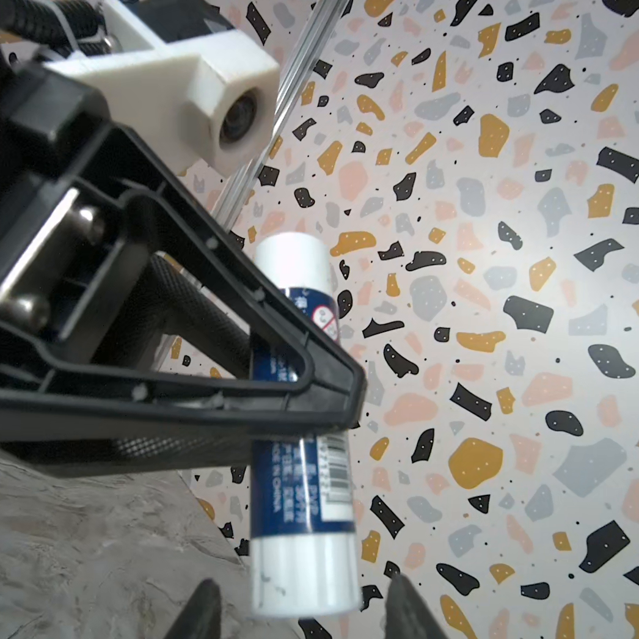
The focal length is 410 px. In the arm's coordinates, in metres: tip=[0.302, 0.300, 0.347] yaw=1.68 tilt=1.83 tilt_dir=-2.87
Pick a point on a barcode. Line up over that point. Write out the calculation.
Barcode: at (336, 507)
Where the gripper would land: (299, 598)
Error right in the image: about -0.004 m
Error up in the image: about -0.002 m
Image right, in the arm's axes = (cos(yaw), sin(yaw)) = (cos(1.68), sin(1.68)) = (-0.109, 0.994)
Image up, in the arm's axes = (-sin(yaw), cos(yaw)) = (-0.994, -0.109)
Move = error right * image right + error up * image up = -0.004 * (-0.109, 0.994) + (-0.002) * (-0.994, -0.109) = (0.002, -0.004) m
New position = tip + move = (0.302, 0.300) + (0.002, -0.004) = (0.304, 0.296) m
Length of the move = sqrt(0.002^2 + (-0.004)^2) = 0.004 m
Lined up to begin with (within 0.02 m)? 0.004 < 0.02, so yes
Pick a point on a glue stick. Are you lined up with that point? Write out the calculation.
Glue stick: at (303, 545)
Where the gripper would land: (299, 598)
Error right in the image: about -0.008 m
Error up in the image: about -0.007 m, ignoring height (the point only appears above the landing spot because of the viewpoint)
Image right, in the arm's axes = (cos(yaw), sin(yaw)) = (cos(1.68), sin(1.68)) = (-0.109, 0.994)
Image up, in the arm's axes = (-sin(yaw), cos(yaw)) = (-0.994, -0.109)
Move = error right * image right + error up * image up = -0.008 * (-0.109, 0.994) + (-0.007) * (-0.994, -0.109) = (0.008, -0.007) m
New position = tip + move = (0.302, 0.300) + (0.008, -0.007) = (0.310, 0.293) m
Length of the move = sqrt(0.008^2 + (-0.007)^2) = 0.011 m
Lined up (within 0.02 m)? 0.011 < 0.02, so yes
